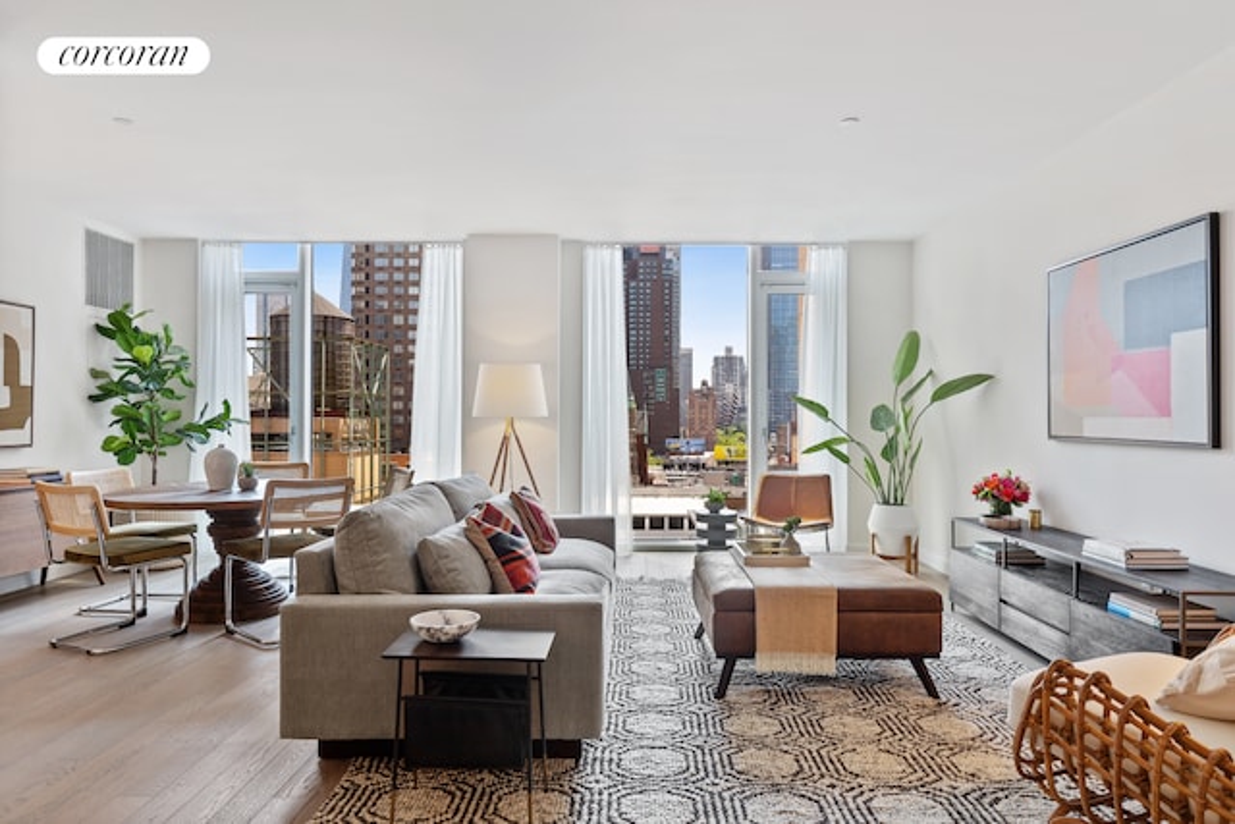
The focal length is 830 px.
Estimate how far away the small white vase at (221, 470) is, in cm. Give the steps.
Endpoints: (220, 444), (220, 491)
Actual size ~ 26.2 cm
Apparent size = 491 - 444 = 47 px
Depth = focal length * actual size / apparent size = 830 * 26.2 / 47 = 462.7 cm
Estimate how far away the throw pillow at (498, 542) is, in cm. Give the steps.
Endpoints: (480, 503), (530, 594)
Actual size ~ 39.4 cm
Apparent size = sqrt((530 - 480)**2 + (594 - 503)**2) = 104 px
Depth = focal length * actual size / apparent size = 830 * 39.4 / 104 = 314.4 cm
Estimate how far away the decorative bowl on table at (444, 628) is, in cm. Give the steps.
Endpoints: (409, 625), (479, 625)
Actual size ~ 20.4 cm
Apparent size = 479 - 409 = 70 px
Depth = focal length * actual size / apparent size = 830 * 20.4 / 70 = 241.9 cm
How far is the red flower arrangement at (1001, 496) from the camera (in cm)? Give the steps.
Endpoints: (971, 494), (1031, 494)
Actual size ~ 33.2 cm
Apparent size = 1031 - 971 = 60 px
Depth = focal length * actual size / apparent size = 830 * 33.2 / 60 = 459.3 cm
